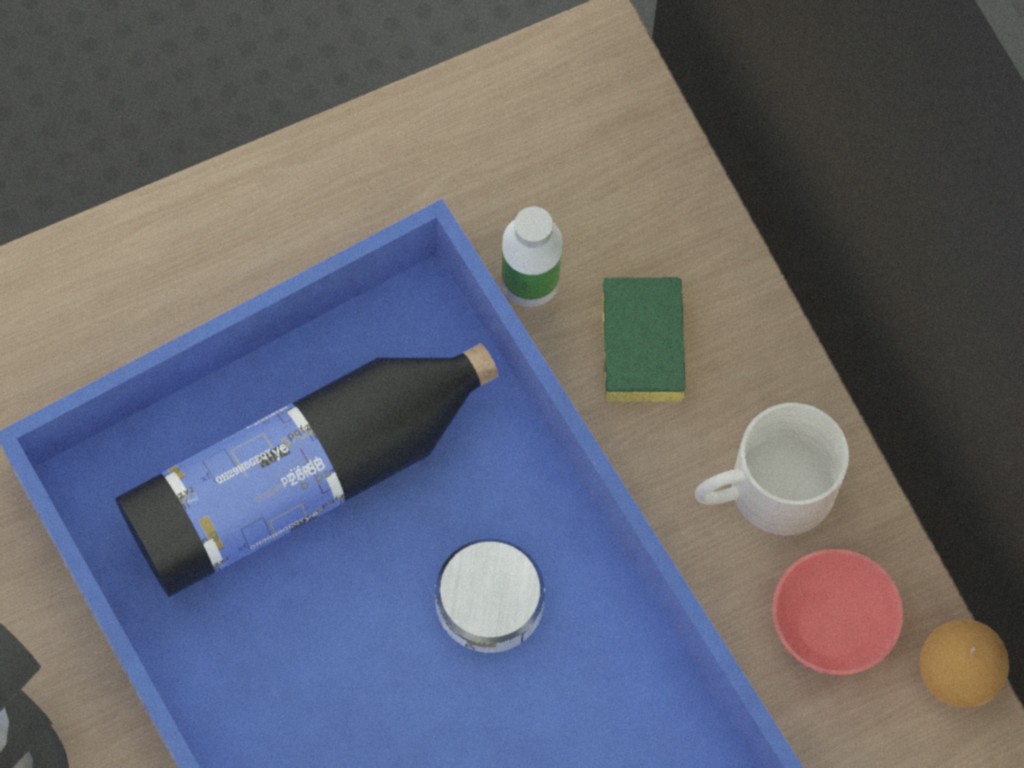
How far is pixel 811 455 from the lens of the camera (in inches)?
86.90

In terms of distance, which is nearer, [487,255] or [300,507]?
[300,507]

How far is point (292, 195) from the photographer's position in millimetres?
2287

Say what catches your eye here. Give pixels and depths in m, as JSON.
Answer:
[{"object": "bowl", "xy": [837, 612], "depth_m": 2.160}]

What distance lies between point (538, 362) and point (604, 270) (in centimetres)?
14.6

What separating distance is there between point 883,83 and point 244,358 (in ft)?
1.899

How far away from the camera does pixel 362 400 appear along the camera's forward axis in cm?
212.5

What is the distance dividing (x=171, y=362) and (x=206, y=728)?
0.288m

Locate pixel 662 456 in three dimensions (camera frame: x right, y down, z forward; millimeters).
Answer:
(121, 58, 2209)

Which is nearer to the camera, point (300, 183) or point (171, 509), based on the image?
point (171, 509)

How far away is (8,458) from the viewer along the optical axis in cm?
213.9

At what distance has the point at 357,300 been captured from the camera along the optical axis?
2250 mm

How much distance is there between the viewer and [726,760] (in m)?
2.117

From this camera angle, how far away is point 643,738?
2.123 metres

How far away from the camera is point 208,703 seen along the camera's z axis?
2.127m

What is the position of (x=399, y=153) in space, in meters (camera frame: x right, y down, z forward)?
(-0.094, -0.193, 2.302)

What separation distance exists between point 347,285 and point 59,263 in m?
0.244

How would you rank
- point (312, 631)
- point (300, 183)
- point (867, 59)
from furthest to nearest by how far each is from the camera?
point (300, 183) → point (312, 631) → point (867, 59)
